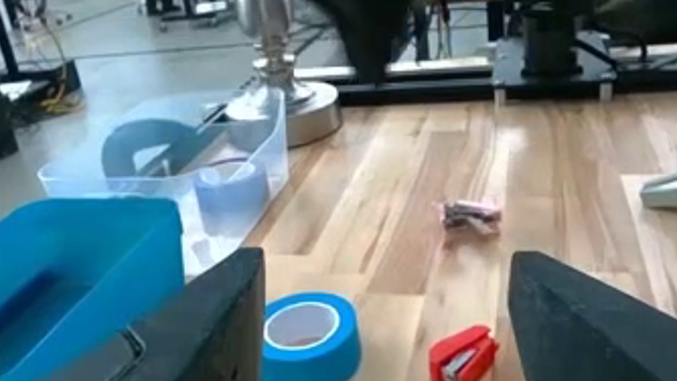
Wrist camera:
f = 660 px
Question: how far between the small red stapler seen at (461, 355) and the blue tape roll seen at (309, 339)
Round it. Tell me briefly.
Answer: Just about 3in.

Question: Judging by depth only, is the blue tape roll seen at (309, 339) nearer to the viewer than the spot at pixel (134, 27)? (Y/N)
Answer: Y.

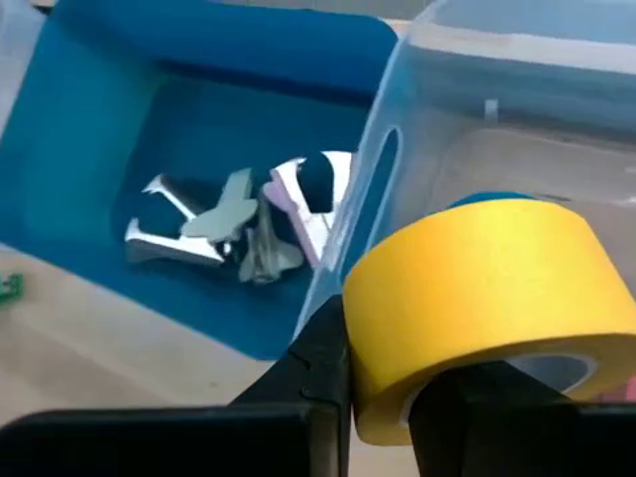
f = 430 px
Question: how far between the yellow tape roll seen at (490, 310) and the blue bin seen at (106, 146)
Round it. Tell me briefly.
Answer: Just about 10in.

Question: Judging by depth only, is the blue bin seen at (106, 146) nearer to the viewer than the yellow tape roll seen at (490, 310)? (Y/N)
Answer: N.

